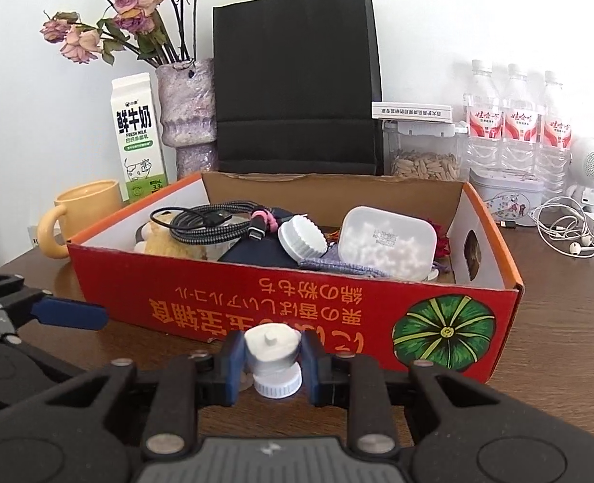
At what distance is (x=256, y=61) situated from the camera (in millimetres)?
489

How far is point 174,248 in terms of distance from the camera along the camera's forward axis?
278 mm

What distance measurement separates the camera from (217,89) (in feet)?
1.722

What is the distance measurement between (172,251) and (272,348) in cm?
17.0

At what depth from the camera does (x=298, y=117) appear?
501 mm

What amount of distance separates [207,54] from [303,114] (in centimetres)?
28.6

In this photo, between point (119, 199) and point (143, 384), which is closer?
point (143, 384)

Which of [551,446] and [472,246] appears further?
[472,246]

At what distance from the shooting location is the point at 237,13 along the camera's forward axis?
471mm

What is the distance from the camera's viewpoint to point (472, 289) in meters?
0.165

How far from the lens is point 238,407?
18.9cm

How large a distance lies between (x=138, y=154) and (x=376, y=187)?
0.402 m

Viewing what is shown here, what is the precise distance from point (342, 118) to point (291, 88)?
0.087 m

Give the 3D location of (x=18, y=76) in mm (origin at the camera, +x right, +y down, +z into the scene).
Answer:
(-885, -550, 801)

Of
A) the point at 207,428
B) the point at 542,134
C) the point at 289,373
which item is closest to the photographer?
the point at 289,373

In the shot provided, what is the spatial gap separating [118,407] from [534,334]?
276mm

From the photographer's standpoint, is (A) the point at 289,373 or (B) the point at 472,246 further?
(B) the point at 472,246

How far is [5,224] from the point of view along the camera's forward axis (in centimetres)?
112.8

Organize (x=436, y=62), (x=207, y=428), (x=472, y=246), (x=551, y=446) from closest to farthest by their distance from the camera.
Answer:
(x=551, y=446)
(x=207, y=428)
(x=472, y=246)
(x=436, y=62)

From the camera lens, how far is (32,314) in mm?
163

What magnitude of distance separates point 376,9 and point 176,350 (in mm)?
567

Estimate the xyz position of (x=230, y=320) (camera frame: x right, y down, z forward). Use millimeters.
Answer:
(-42, 50, 223)

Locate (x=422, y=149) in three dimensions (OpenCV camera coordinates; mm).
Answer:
(171, -125, 454)
